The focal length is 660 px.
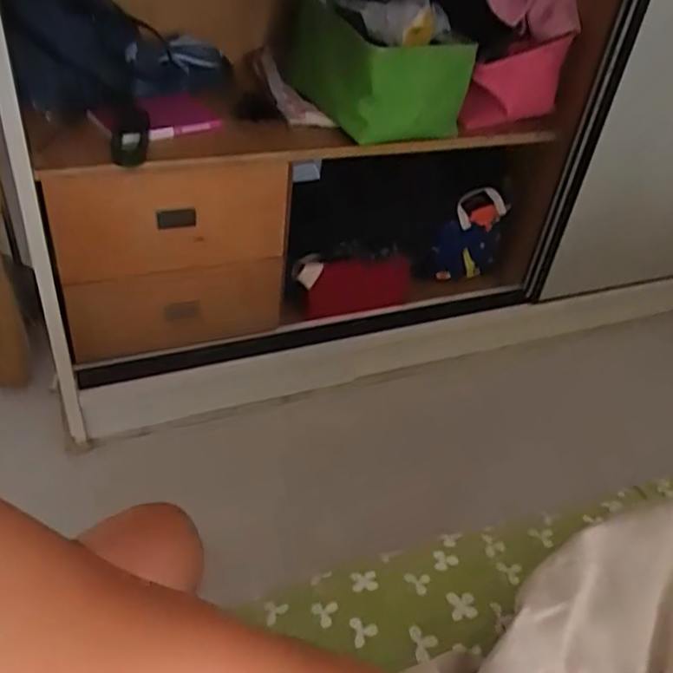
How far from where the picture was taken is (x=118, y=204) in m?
1.120

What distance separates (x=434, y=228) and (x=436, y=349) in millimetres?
290

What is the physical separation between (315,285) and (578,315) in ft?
2.242

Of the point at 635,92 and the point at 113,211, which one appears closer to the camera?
the point at 113,211

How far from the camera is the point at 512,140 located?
1.450 m

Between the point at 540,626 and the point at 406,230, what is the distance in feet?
3.759

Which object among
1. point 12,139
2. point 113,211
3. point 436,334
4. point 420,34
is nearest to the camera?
point 12,139

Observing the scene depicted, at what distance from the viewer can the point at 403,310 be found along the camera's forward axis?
1.576 meters

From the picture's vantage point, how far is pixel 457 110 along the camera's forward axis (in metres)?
1.397

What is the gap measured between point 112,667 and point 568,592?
0.385m

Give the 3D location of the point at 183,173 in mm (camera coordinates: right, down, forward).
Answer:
(-263, -279, 1138)

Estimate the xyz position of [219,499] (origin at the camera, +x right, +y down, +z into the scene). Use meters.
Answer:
(-0.258, 0.360, 1.468)

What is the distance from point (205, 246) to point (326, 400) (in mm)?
472

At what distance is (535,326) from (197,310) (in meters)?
0.849

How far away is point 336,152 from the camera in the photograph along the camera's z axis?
1.289 meters

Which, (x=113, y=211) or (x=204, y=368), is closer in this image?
(x=113, y=211)

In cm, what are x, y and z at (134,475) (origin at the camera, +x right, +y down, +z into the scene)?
(-42.3, 29.2, 139.0)

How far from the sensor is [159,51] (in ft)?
4.478

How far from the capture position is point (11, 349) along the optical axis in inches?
59.71

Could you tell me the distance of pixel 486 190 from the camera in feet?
5.245

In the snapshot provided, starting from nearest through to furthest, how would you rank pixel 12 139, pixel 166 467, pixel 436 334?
pixel 12 139
pixel 166 467
pixel 436 334

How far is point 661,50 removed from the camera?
1.323 m

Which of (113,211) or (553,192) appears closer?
(113,211)
